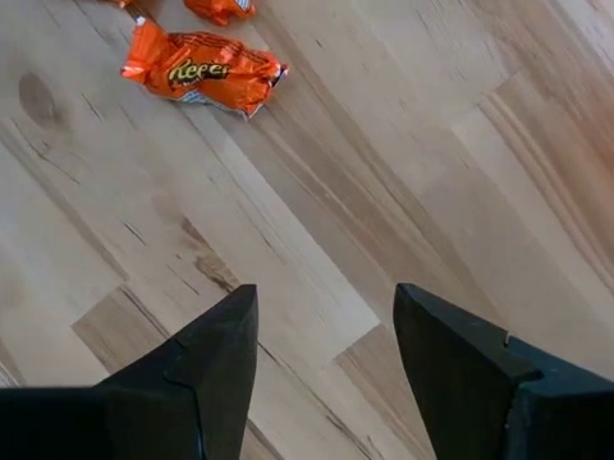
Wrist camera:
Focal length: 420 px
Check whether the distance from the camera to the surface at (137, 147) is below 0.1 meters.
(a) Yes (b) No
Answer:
(b) No
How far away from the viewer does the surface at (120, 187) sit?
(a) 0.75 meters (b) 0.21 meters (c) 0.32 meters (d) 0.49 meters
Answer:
(b) 0.21 meters
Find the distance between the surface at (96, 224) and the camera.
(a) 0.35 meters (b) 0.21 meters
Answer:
(b) 0.21 meters
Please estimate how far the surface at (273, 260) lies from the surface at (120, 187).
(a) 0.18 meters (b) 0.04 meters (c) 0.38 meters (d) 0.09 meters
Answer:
(d) 0.09 meters
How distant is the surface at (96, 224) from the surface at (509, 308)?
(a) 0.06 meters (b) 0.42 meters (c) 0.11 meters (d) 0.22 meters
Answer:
(d) 0.22 meters
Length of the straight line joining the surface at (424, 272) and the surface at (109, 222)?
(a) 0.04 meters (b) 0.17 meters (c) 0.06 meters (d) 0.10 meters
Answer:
(b) 0.17 meters
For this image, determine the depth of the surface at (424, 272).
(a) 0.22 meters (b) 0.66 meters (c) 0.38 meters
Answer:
(a) 0.22 meters
